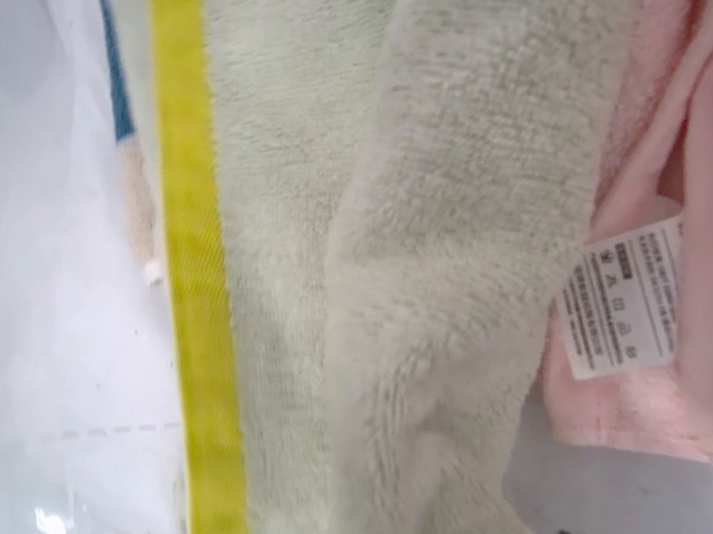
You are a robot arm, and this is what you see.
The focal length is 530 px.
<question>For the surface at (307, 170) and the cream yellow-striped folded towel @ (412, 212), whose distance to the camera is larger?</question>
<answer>surface at (307, 170)</answer>
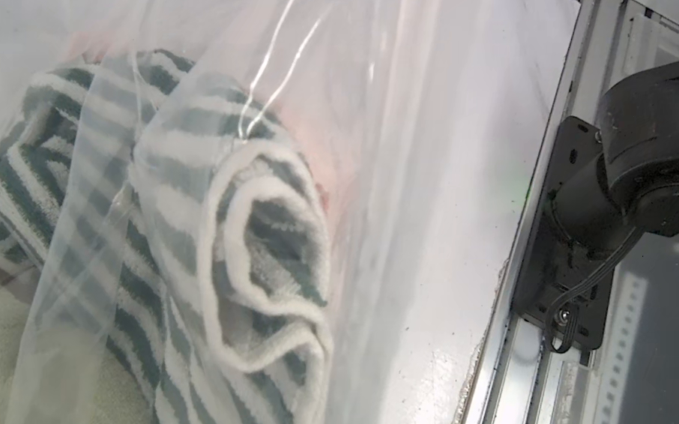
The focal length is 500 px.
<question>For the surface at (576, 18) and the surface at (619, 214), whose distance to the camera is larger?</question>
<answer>surface at (576, 18)</answer>
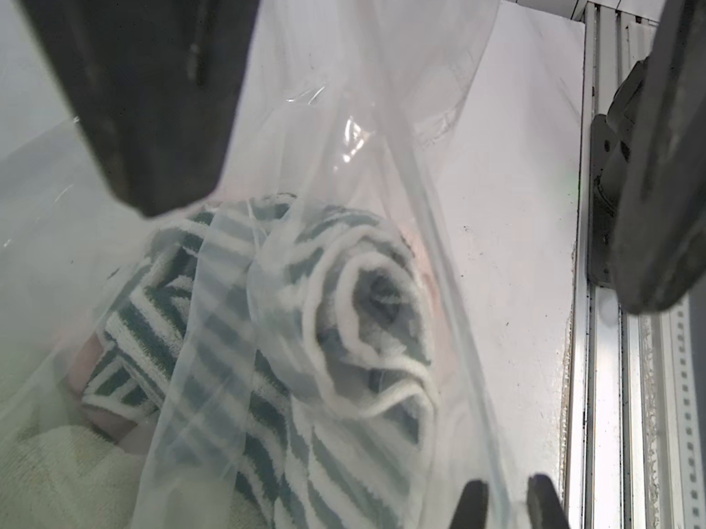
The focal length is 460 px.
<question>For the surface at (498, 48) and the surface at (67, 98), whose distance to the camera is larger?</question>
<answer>surface at (498, 48)</answer>
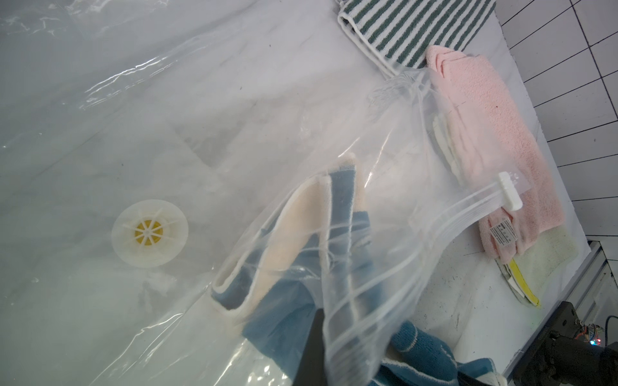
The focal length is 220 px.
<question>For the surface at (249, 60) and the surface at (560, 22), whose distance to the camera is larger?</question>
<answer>surface at (560, 22)</answer>
